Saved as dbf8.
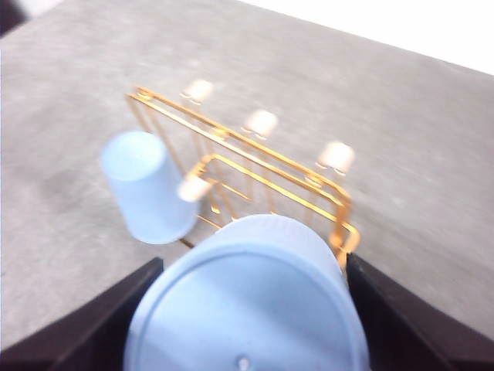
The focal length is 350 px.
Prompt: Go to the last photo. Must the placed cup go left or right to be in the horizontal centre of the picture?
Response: right

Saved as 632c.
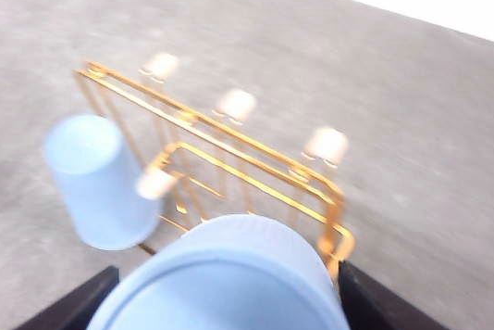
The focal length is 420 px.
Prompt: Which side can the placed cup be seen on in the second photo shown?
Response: left

